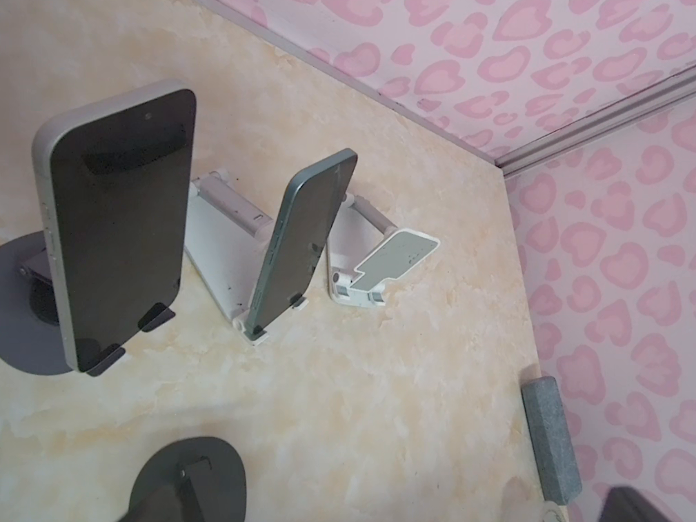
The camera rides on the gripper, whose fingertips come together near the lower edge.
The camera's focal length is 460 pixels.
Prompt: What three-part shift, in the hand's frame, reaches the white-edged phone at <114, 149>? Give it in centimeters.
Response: 10.8 centimeters to the left, 3.8 centimeters up and 11.5 centimeters forward to get there.

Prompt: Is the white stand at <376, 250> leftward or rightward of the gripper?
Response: For the white stand at <376, 250>, it's left.

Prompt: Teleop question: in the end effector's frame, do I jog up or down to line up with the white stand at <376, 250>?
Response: In the gripper frame, pointing straight at the white stand at <376, 250> requires the gripper to move down.

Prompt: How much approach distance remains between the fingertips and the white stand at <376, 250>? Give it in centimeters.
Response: It's 31.7 centimeters.

